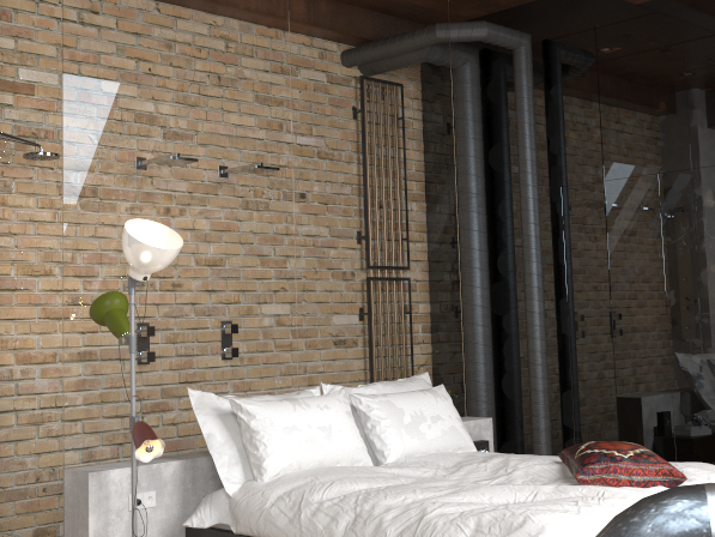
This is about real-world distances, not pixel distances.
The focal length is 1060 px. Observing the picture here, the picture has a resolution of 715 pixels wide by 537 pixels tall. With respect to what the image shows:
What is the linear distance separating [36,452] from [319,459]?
1.77m

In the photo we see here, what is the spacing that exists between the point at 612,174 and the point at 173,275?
324 cm

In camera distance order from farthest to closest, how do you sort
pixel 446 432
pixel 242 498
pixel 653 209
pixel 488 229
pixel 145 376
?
pixel 488 229 → pixel 653 209 → pixel 446 432 → pixel 145 376 → pixel 242 498

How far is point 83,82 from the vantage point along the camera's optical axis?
16.3 feet

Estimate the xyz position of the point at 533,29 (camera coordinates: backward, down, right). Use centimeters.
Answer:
(-753, -171, 126)

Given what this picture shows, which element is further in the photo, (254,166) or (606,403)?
(606,403)

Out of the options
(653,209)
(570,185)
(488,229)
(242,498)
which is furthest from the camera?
(488,229)

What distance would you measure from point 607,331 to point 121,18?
12.4 feet

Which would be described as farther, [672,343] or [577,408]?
[577,408]

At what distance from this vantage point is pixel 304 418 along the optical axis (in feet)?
16.6

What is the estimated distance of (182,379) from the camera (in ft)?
17.3

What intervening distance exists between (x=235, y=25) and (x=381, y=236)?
1.53 metres

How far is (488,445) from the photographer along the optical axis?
254 inches

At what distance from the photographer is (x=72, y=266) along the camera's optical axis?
16.0ft

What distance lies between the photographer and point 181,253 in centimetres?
530

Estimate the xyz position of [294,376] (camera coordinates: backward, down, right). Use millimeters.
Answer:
(-5777, 583, -343)

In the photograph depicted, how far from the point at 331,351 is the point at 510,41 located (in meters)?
2.64

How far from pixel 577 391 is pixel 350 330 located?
6.47 feet

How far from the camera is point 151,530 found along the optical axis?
15.9ft

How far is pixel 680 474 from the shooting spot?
4.33 meters

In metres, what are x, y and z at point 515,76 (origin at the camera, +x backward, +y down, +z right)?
(-7.33, -1.34, 1.10)

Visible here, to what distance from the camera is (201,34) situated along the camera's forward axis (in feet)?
17.9

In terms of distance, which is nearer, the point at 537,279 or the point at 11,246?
the point at 11,246
